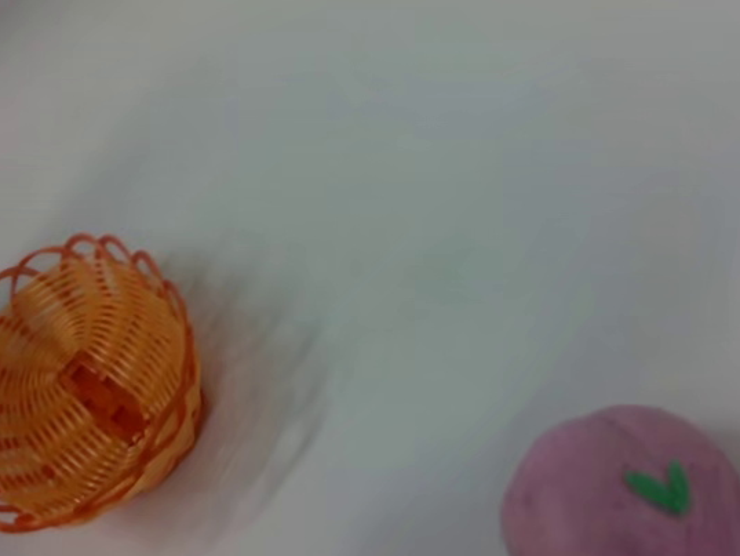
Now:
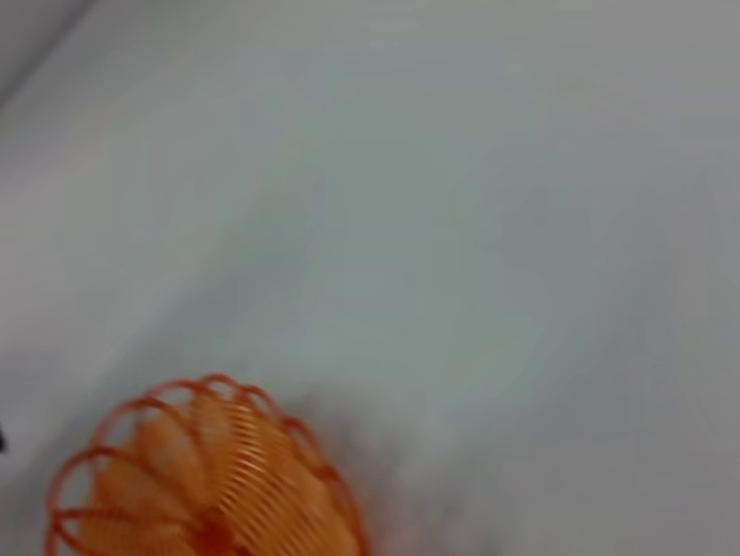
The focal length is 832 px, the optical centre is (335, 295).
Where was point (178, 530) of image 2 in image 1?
[53, 377]
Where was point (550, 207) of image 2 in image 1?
[366, 75]
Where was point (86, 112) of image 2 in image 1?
out of view
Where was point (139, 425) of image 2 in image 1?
[16, 295]
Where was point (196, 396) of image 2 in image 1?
[63, 260]
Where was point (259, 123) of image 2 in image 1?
[133, 53]
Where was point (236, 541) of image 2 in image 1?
[103, 376]
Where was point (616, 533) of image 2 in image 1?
[401, 303]
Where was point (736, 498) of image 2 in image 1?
[490, 258]
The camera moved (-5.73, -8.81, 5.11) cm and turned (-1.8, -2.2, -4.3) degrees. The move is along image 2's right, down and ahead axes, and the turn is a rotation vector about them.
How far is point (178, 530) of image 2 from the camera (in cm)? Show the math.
In image 1: (53, 377)
Lens distortion: small
Without the rotation = (53, 377) rotated by (1.8, 2.2, 4.3) degrees = (84, 330)
Shift in y = 330 - 530 = -200 px
Pixels from centre = 330 - 295 = 35 px
Depth = (focal length × move down - pixels from centre × move ahead) / shift = (832 × (-8.81) - 35 × 5.11) / (-200) = (-7329.92 - 178.85) / (-200) = -7508.77 / (-200) = 37.5 cm
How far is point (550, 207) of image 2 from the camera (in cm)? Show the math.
In image 1: (366, 75)
Lens distortion: small
Without the rotation = (366, 75) rotated by (1.8, 2.2, 4.3) degrees = (416, 50)
Shift in y = 50 - 207 = -157 px
Pixels from centre = 50 - 295 = -245 px
Depth = (focal length × move down - pixels from centre × move ahead) / shift = (832 × (-8.81) - (-245) × 5.11) / (-157) = (-7329.92 - (-1251.95)) / (-157) = -6077.97 / (-157) = 38.7 cm
